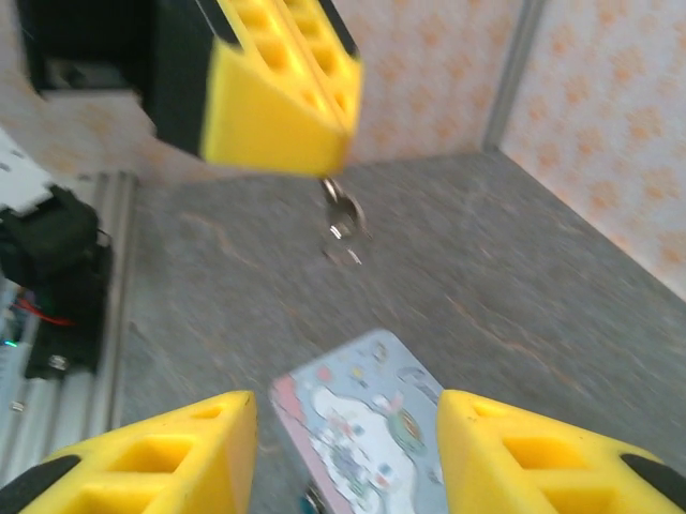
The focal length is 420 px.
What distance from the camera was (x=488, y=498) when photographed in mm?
64

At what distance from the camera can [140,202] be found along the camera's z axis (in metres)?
0.66

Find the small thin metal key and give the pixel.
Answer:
(341, 220)

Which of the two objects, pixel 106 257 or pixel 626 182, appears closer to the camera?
pixel 106 257

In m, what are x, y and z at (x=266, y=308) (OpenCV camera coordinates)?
(-0.098, 0.067, 0.508)

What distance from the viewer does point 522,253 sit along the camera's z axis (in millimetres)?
621

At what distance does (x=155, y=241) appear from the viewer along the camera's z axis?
59.1 centimetres

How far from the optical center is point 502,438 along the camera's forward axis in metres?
0.07

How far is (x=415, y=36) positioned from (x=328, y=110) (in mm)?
723

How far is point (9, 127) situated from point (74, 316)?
373 millimetres

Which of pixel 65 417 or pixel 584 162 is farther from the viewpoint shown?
pixel 584 162

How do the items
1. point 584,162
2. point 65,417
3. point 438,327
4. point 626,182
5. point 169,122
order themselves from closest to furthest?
point 169,122
point 65,417
point 438,327
point 626,182
point 584,162

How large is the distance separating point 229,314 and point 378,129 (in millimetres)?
505

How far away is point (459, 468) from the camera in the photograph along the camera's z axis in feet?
0.26

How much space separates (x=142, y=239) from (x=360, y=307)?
329mm

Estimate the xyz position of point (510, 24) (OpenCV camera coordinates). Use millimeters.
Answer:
(305, -429, 776)

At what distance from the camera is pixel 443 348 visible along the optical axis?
47.8 cm

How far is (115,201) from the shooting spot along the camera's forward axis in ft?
2.14
